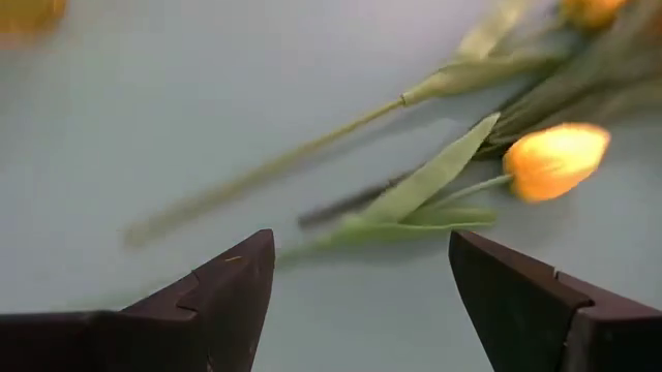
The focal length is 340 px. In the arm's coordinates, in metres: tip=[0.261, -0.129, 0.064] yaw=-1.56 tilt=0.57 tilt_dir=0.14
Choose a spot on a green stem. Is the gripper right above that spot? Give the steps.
Green stem: pixel (184, 211)
Going straight down, the gripper lands at: (368, 248)
Gap right in the image ~ -0.105 m
Gap up in the image ~ 0.021 m
Image right, in the arm's axes = (cos(yaw), sin(yaw)) = (cos(-1.56), sin(-1.56)) = (0.011, -1.000)
Image up, in the arm's axes = (-sin(yaw), cos(yaw)) = (1.000, 0.011)
Move = gap right * image right + gap up * image up = -0.105 * (0.011, -1.000) + 0.021 * (1.000, 0.011) = (0.020, 0.105) m
New position = tip + move = (0.261, -0.129) + (0.020, 0.105) = (0.281, -0.024) m
Length of the move = sqrt(0.020**2 + 0.105**2) = 0.107 m
Lined up (within 0.02 m)? 0.107 >= 0.02, so no
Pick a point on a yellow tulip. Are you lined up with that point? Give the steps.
Yellow tulip: pixel (552, 159)
Going straight down, the gripper lands at: (368, 248)
Gap right in the image ~ 0.091 m
Gap up in the image ~ 0.042 m
Image right, in the arm's axes = (cos(yaw), sin(yaw)) = (cos(-1.56), sin(-1.56)) = (0.011, -1.000)
Image up, in the arm's axes = (-sin(yaw), cos(yaw)) = (1.000, 0.011)
Move = gap right * image right + gap up * image up = 0.091 * (0.011, -1.000) + 0.042 * (1.000, 0.011) = (0.043, -0.091) m
New position = tip + move = (0.261, -0.129) + (0.043, -0.091) = (0.304, -0.220) m
Length of the move = sqrt(0.043**2 + (-0.091)**2) = 0.101 m
Lined up (within 0.02 m)? 0.101 >= 0.02, so no
